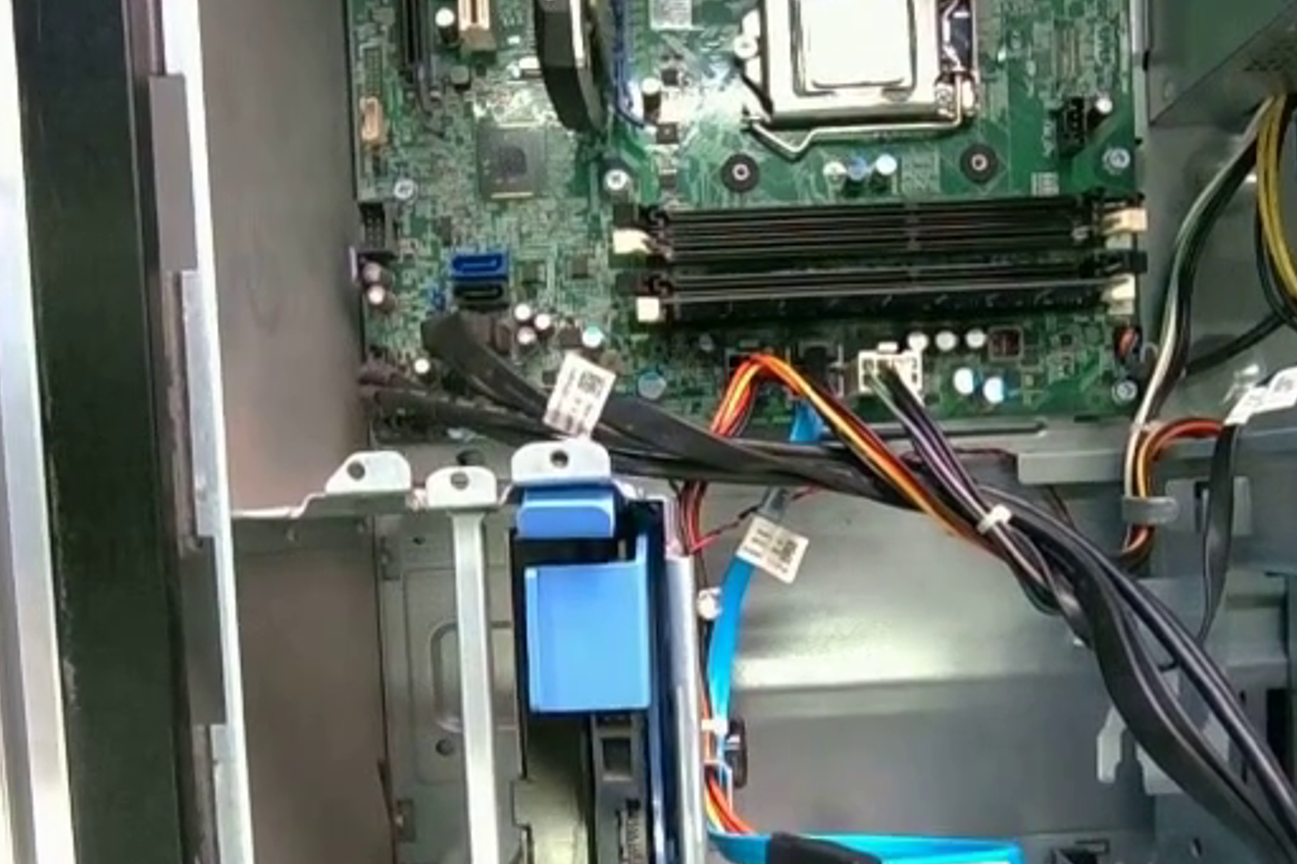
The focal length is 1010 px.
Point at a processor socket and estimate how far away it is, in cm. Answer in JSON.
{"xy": [844, 41], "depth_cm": 30.8}
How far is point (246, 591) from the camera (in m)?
0.230
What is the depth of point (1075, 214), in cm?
30.7
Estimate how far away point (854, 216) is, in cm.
30.8
